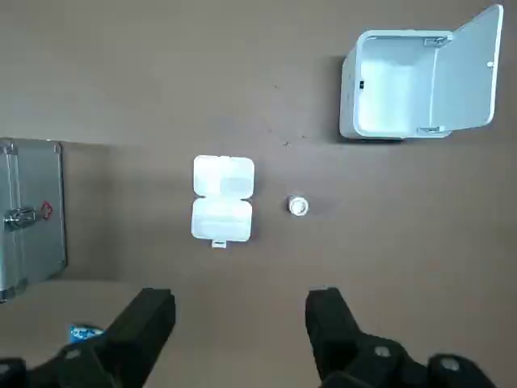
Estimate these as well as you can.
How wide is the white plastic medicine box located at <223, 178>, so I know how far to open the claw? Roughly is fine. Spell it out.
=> four inches
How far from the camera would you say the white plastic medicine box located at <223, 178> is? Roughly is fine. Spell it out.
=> twenty-two inches
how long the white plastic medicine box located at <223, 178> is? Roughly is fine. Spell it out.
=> seven inches
